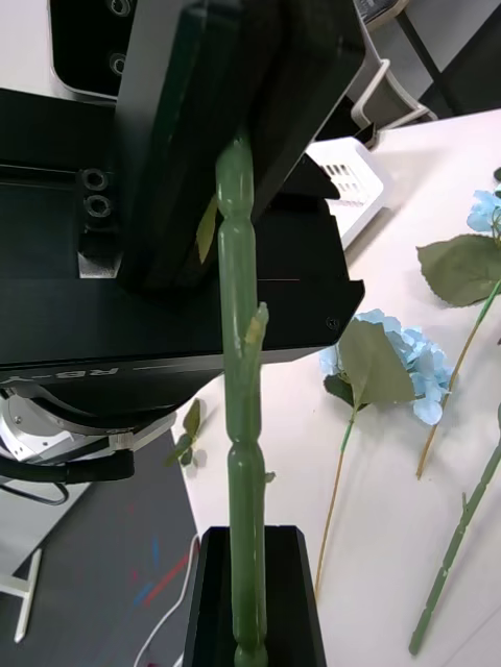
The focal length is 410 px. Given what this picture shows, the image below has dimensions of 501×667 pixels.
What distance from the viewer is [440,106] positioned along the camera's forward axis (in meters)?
2.278

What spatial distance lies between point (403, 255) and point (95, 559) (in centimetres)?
233.5

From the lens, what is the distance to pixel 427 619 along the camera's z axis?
0.952 ft

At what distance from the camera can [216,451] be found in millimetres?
614

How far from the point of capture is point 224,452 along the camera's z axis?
597mm

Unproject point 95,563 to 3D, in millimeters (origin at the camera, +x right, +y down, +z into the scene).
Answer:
(-799, 1222, 2169)

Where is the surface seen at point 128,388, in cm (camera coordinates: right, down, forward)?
(-3.5, 1.6, 12.5)

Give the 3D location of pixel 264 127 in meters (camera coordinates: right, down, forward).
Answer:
(0.003, -0.035, 0.069)

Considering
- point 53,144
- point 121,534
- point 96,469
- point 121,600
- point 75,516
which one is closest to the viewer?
point 53,144

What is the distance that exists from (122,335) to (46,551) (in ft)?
10.685

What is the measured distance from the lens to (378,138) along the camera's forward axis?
0.845 meters

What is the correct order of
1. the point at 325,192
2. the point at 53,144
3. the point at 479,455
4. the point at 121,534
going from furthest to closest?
the point at 121,534 > the point at 479,455 > the point at 325,192 > the point at 53,144

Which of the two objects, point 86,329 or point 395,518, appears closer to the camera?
point 86,329

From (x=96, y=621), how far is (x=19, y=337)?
7.562 feet

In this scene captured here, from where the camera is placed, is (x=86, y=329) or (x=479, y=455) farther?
(x=479, y=455)

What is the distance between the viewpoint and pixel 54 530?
9.217ft

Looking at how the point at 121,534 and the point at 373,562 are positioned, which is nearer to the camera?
the point at 373,562

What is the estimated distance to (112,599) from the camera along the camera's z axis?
73.62 inches

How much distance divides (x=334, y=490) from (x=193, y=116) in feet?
1.343

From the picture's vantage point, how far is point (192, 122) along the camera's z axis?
6.5 centimetres

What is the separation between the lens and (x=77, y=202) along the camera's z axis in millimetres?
84

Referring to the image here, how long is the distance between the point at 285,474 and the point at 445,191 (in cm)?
44.5
